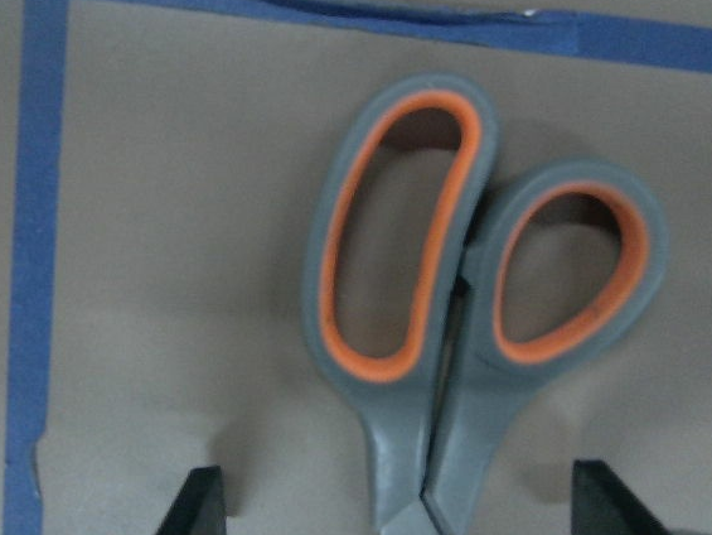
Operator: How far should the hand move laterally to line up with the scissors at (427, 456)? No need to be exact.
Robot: Probably 7 millimetres right.
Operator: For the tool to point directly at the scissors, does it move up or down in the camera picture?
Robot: Up.
